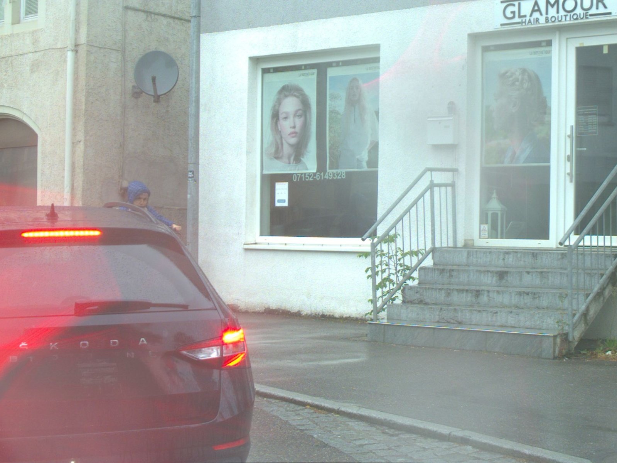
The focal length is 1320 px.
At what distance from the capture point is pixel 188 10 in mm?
20917

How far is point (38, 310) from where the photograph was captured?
17.6 feet

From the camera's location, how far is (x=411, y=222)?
15161mm

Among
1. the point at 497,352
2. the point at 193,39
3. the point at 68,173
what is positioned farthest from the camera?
the point at 193,39

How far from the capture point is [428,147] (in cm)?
1510

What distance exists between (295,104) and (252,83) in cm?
67

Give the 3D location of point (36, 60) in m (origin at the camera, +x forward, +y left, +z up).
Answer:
(20.16, 4.15, 2.59)

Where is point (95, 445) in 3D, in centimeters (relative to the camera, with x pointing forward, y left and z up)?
(538, 87, -86)

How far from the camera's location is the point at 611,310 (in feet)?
44.1

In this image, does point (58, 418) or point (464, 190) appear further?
point (464, 190)

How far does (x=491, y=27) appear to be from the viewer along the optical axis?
14554 millimetres

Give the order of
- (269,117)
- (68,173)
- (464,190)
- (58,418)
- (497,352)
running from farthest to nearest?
(68,173), (269,117), (464,190), (497,352), (58,418)

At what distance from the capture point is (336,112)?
63.7ft

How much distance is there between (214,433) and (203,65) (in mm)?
16054

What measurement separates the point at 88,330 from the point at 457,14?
10156 millimetres

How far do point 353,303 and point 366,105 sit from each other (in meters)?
2.37

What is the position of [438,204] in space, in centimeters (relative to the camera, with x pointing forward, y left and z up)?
(1497, -147, 30)

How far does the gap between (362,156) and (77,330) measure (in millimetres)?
10818

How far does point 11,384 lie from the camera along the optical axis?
5.42 metres

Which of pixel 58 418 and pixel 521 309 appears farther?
pixel 521 309

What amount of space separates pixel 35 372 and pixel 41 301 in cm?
29

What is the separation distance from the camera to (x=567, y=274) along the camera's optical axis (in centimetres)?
1293

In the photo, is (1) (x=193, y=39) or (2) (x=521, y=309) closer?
(2) (x=521, y=309)
